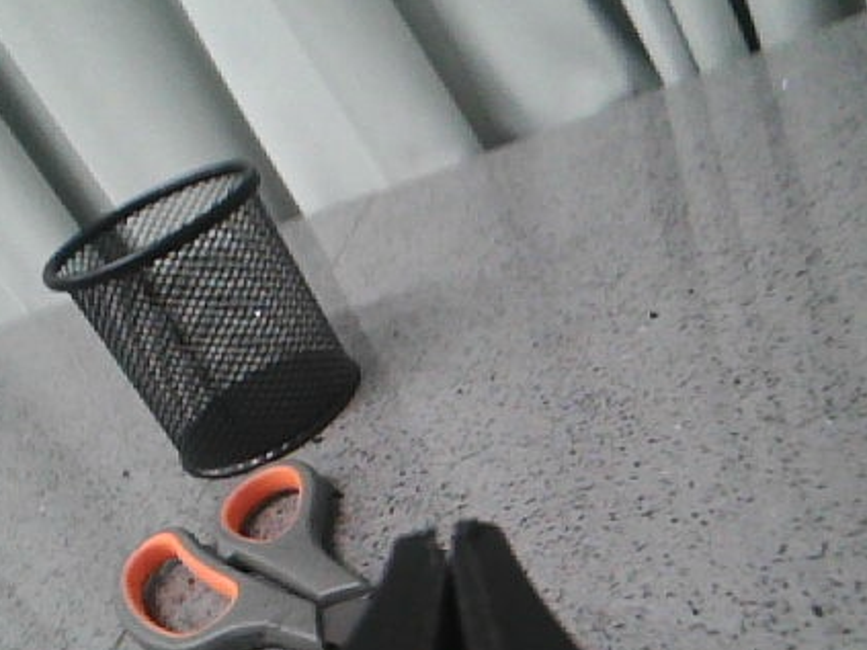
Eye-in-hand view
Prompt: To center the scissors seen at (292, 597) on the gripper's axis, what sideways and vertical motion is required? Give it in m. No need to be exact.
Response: 0.04 m to the left and 0.10 m down

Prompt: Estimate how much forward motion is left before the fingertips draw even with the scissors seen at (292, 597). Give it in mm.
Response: about 148 mm

